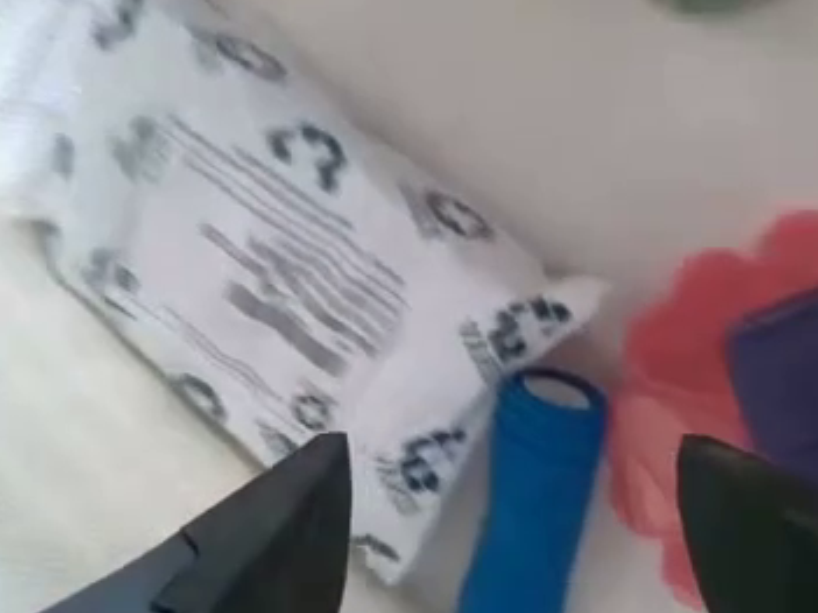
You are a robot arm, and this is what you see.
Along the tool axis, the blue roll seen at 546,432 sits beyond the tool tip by 9.2 cm.
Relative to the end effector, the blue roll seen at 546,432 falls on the right.
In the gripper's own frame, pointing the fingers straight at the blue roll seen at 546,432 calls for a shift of 1.5 cm to the right and 4.5 cm down.
